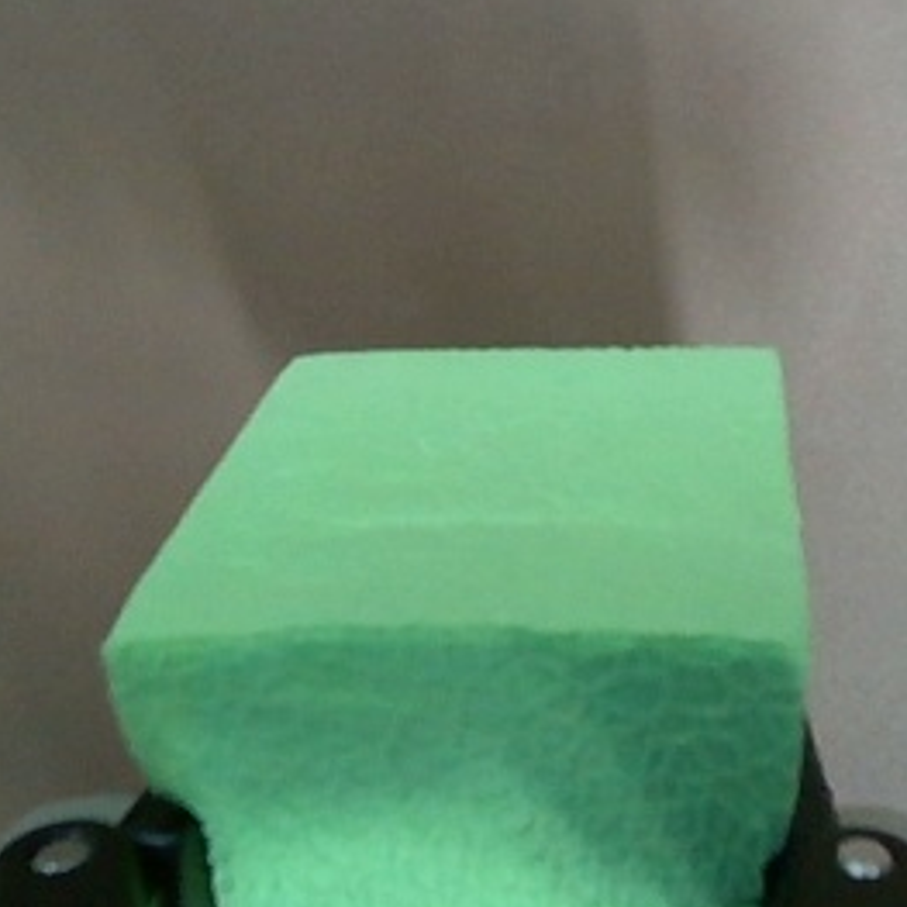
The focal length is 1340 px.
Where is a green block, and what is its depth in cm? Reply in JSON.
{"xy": [456, 656], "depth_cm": 10.8}
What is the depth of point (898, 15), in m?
0.20
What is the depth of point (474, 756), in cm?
11.1
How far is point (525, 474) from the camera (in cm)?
13.1
